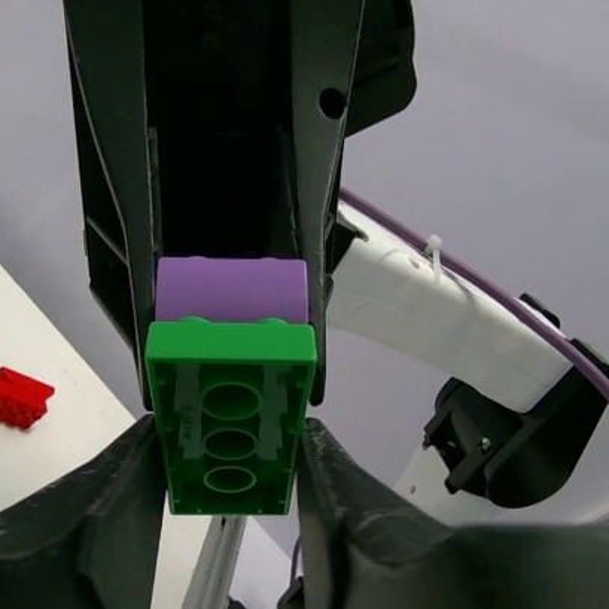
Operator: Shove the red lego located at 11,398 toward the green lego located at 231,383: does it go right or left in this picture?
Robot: Right.
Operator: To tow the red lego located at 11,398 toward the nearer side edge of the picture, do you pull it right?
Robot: No.
